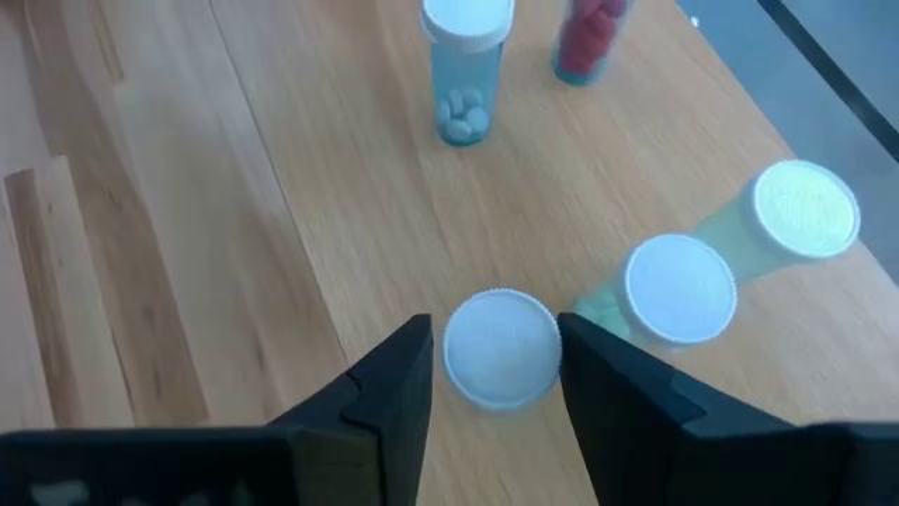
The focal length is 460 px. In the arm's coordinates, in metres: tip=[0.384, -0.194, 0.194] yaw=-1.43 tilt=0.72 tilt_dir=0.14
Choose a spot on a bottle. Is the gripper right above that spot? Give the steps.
Bottle: at (503, 347)
Spot straight below the gripper: (503, 330)
Error right in the picture: about -0.001 m
Error up in the picture: about -0.006 m
Picture right, in the arm's axes = (cos(yaw), sin(yaw)) = (cos(-1.43), sin(-1.43)) = (0.140, -0.990)
Picture up, in the arm's axes = (-sin(yaw), cos(yaw)) = (0.990, 0.140)
Move = error right * picture right + error up * picture up = -0.001 * (0.140, -0.990) + (-0.006) * (0.990, 0.140) = (-0.006, 0.000) m
Goal = tip + move = (0.384, -0.194) + (-0.006, 0.000) = (0.378, -0.194) m
Length of the move = sqrt((-0.006)^2 + 0.000^2) = 0.006 m
Lined up (within 0.02 m)? 0.006 < 0.02, so yes
